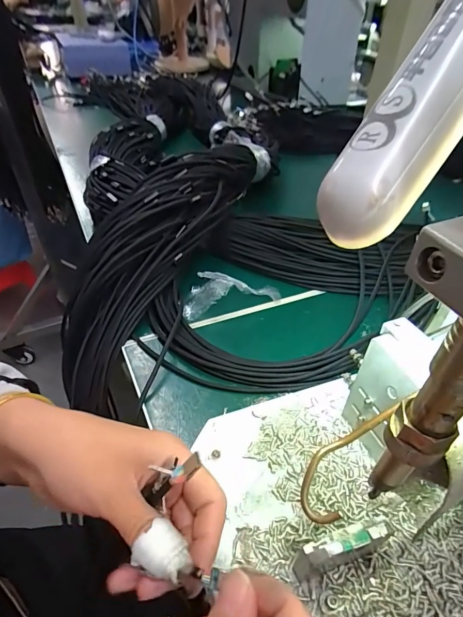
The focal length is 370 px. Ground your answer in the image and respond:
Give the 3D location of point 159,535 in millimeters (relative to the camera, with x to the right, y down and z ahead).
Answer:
(-34, 110, 166)

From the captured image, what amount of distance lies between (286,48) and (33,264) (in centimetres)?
120.1

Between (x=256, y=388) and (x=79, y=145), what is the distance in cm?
103.8

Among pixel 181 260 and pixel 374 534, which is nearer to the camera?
pixel 374 534

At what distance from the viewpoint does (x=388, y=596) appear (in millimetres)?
184

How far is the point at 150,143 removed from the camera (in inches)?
26.99

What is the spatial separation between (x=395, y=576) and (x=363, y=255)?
323 mm

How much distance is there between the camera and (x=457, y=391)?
0.097 m

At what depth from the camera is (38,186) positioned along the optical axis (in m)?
1.122

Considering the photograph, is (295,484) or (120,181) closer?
(295,484)

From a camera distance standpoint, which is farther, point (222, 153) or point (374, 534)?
point (222, 153)

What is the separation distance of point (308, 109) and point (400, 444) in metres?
0.892

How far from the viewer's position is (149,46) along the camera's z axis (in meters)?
1.426

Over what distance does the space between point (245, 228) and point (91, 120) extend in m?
0.812

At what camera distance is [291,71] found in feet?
3.199

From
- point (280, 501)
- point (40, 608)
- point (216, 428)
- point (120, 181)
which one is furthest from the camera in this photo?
point (120, 181)

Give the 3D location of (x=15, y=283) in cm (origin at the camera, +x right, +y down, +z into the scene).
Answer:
(-87.5, -8.1, 156.2)

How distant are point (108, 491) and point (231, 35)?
4.228ft

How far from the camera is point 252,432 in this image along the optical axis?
0.887ft

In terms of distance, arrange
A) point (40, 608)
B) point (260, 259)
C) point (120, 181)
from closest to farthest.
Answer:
point (40, 608)
point (260, 259)
point (120, 181)

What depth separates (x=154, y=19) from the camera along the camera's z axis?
1.260 m

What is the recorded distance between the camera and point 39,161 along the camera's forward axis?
109.1 cm

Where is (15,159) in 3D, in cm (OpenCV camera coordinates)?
(-58.2, -38.6, 108.6)
